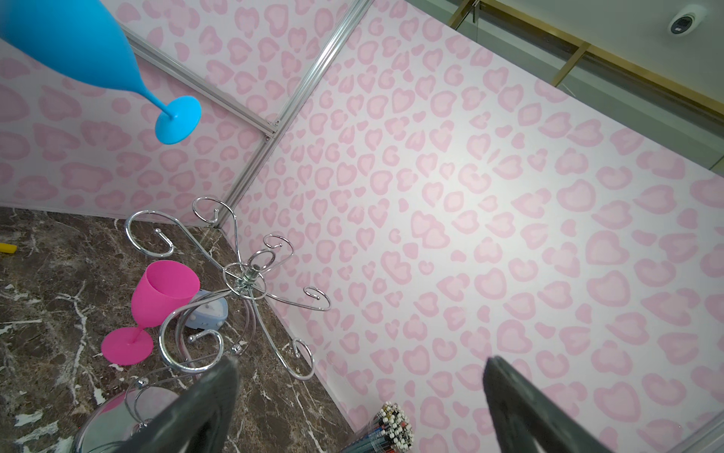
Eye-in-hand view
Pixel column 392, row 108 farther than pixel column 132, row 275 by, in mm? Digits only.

189

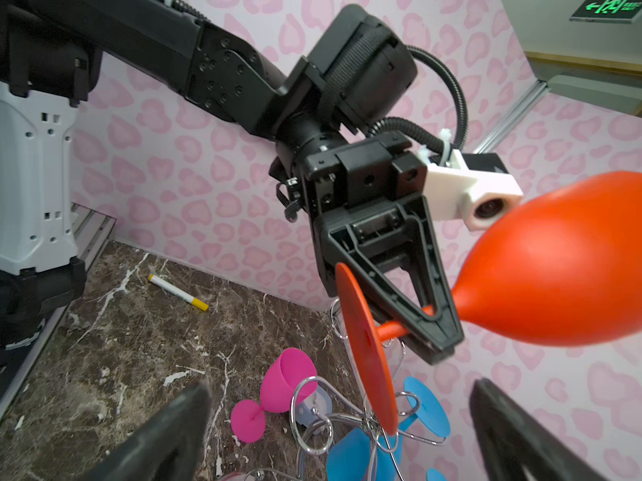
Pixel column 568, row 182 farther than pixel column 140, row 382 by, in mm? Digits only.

146

